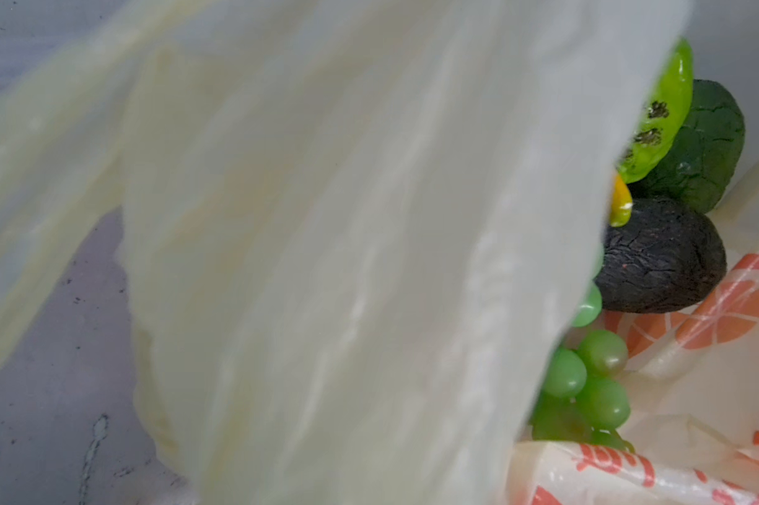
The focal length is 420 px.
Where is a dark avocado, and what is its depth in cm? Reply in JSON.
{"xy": [664, 267], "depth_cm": 16.3}
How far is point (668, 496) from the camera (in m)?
0.110
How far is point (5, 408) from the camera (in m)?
0.143
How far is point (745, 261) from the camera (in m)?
0.171
